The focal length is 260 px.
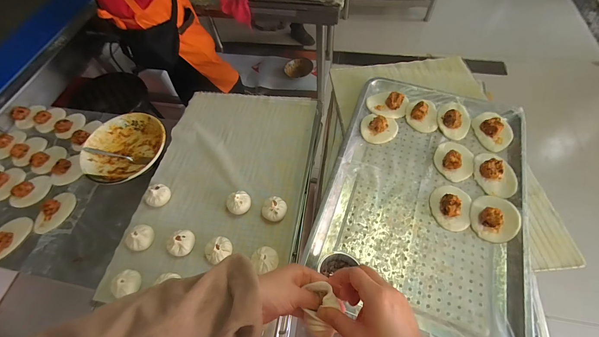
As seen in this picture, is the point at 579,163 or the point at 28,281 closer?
the point at 28,281

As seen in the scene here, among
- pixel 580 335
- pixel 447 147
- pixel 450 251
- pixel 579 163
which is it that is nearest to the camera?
pixel 450 251

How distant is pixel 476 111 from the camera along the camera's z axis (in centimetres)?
63.2

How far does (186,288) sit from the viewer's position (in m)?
0.273

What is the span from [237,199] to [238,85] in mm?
845

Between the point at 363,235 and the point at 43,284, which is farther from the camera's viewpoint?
the point at 43,284

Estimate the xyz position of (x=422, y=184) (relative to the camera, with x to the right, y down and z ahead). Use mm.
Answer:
(269, 35, 573)

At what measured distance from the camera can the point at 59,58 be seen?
93.4 centimetres

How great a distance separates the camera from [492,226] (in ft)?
1.635

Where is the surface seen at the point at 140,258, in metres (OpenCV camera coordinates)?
(-0.346, 0.195, 0.569)

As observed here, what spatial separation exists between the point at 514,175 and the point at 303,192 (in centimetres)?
44.8

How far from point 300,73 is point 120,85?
934 millimetres

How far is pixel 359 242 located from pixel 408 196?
149 millimetres

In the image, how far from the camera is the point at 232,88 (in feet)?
4.025

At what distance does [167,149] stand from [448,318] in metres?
0.723

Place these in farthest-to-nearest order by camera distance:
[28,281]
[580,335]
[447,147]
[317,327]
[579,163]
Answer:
[579,163] → [28,281] → [580,335] → [447,147] → [317,327]

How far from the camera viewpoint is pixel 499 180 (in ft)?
1.803

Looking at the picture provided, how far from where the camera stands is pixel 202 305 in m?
0.273

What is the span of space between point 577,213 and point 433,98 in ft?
4.311

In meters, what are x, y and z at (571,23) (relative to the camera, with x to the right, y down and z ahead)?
(1.714, -0.912, 1.645)

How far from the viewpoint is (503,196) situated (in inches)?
21.18

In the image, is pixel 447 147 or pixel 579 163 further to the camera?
pixel 579 163

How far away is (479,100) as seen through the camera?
0.636 m
